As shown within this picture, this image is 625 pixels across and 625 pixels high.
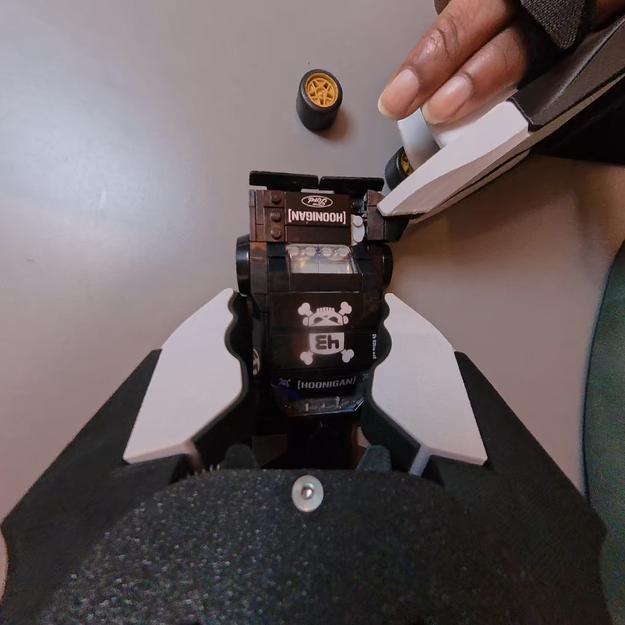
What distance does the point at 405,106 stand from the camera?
0.106 meters

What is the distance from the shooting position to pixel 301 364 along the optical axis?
0.356ft

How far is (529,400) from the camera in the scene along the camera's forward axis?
18.5 cm

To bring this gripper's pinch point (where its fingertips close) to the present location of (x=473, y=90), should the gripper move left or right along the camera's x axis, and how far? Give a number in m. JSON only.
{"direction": "right", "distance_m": 0.062}

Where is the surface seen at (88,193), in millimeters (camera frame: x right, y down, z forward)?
(-110, -59, 129)

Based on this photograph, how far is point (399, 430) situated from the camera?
6.5 centimetres

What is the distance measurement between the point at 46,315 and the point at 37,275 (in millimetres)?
19

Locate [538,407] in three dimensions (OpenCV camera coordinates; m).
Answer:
(0.161, 0.068, 0.186)

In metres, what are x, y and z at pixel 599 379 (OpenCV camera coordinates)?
(0.208, 0.048, 0.190)

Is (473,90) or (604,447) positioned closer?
(473,90)

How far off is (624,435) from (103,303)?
0.327 m

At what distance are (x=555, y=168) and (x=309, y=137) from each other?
7.17 inches

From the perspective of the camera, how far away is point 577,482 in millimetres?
193

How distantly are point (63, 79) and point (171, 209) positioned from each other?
0.076m

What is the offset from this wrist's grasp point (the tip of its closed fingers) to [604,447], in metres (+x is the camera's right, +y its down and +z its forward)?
(0.207, 0.104, 0.041)

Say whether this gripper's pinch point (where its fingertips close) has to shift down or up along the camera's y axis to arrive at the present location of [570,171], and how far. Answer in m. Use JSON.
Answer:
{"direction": "up", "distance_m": 0.094}

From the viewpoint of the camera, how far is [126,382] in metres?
0.075

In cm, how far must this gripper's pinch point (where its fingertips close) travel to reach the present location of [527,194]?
17.5

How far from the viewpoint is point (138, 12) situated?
0.438ft

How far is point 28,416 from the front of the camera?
12.3cm

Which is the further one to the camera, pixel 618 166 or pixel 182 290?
pixel 618 166

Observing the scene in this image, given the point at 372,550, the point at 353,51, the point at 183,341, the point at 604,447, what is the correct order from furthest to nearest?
1. the point at 604,447
2. the point at 353,51
3. the point at 183,341
4. the point at 372,550

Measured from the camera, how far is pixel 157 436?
6.2 cm

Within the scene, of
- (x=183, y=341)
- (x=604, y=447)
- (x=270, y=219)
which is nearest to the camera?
(x=183, y=341)

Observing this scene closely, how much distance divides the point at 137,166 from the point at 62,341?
0.094 meters

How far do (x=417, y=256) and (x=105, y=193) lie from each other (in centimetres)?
17.6

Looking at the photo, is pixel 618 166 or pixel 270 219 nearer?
pixel 270 219
